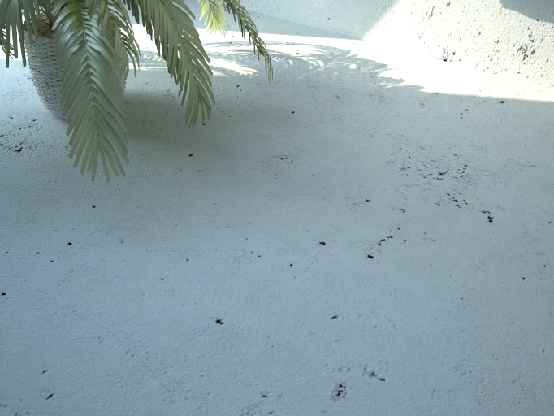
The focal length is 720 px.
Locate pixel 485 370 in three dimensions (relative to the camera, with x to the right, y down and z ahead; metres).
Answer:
(0.39, 0.30, 1.35)

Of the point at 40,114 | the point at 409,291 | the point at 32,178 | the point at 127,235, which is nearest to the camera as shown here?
the point at 409,291

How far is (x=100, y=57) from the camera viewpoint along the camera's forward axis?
163 cm

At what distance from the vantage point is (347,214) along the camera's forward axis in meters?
1.77

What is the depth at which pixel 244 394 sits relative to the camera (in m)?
1.31

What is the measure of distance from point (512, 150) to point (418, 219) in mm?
467

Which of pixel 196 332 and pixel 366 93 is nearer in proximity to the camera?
pixel 196 332

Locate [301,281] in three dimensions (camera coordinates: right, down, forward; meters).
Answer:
(0.05, 0.16, 1.57)

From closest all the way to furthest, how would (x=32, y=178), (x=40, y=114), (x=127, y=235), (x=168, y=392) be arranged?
(x=168, y=392)
(x=127, y=235)
(x=32, y=178)
(x=40, y=114)

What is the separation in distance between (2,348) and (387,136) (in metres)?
1.18

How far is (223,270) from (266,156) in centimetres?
50

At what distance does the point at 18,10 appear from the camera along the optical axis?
1629 mm

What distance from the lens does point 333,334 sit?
1.43 m

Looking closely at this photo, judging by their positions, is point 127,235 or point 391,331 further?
point 127,235

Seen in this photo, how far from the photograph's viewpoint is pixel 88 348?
1.42 meters

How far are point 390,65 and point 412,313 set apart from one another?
4.19 feet

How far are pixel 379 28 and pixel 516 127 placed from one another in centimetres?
76

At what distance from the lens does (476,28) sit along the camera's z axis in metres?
2.42

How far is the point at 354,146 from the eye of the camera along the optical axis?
2.05m

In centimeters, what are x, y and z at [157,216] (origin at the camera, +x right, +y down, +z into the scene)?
(-29, 2, 178)

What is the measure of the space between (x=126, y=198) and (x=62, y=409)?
2.17ft

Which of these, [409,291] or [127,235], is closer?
[409,291]

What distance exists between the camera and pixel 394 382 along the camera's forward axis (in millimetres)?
1330
